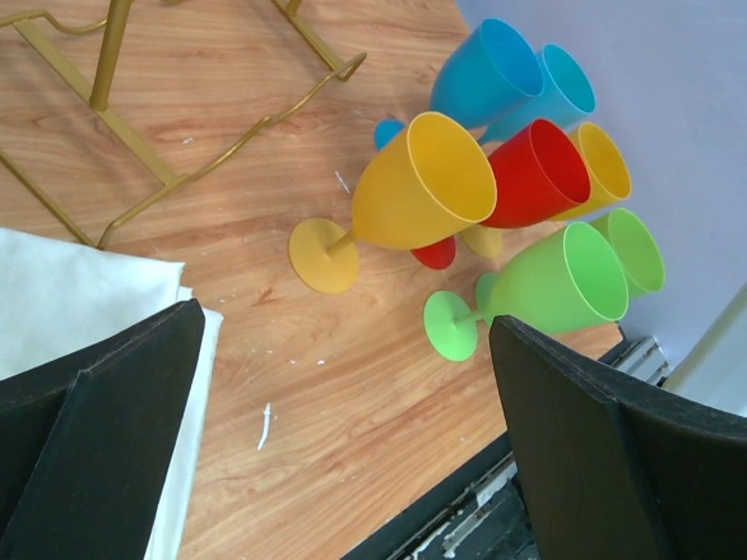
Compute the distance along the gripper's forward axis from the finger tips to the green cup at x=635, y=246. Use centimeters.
23.5

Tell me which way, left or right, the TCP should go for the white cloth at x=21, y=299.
left

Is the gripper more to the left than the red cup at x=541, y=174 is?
yes

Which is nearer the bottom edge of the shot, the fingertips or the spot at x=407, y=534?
the spot at x=407, y=534

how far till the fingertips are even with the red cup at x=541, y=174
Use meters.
0.229

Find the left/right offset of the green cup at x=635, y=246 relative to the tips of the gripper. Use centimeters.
right: 27.0

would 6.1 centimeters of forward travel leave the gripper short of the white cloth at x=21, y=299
yes

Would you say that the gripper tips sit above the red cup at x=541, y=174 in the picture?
no

